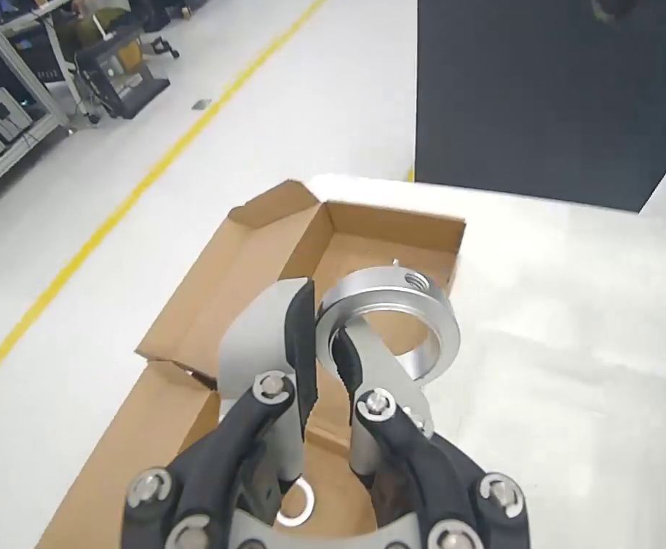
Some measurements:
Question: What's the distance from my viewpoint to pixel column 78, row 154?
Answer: 249.9 centimeters

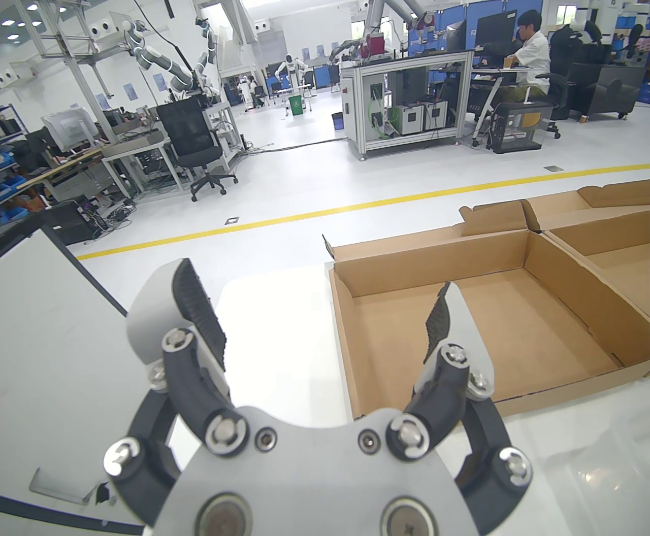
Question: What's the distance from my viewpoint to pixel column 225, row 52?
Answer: 396.0 centimeters

